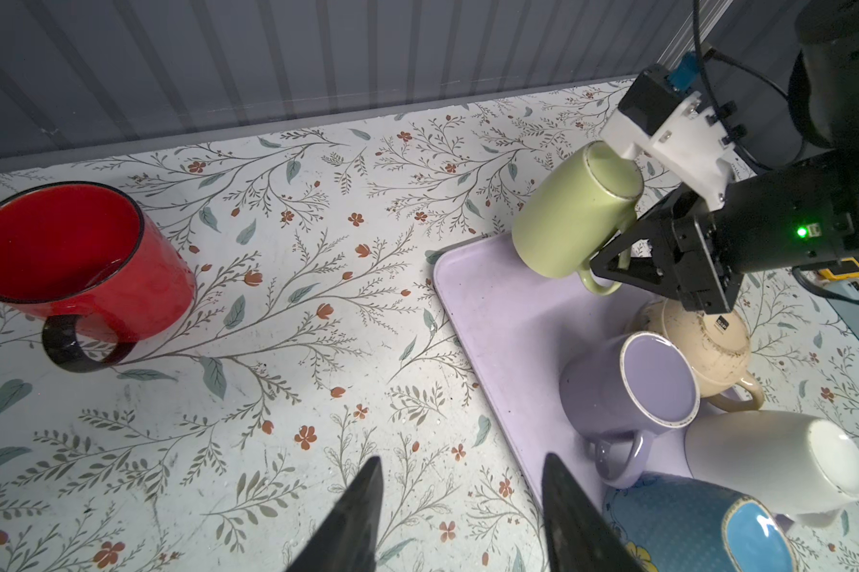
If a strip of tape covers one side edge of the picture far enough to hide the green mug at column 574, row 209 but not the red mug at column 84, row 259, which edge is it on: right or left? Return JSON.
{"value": "right"}
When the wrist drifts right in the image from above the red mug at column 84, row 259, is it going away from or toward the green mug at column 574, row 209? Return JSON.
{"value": "toward"}
